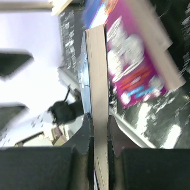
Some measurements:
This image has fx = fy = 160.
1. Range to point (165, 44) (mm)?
246 mm
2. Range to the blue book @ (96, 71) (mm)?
126 mm
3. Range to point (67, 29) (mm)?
603 mm
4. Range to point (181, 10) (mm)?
231 mm
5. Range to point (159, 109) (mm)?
326 mm
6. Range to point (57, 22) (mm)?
663 mm
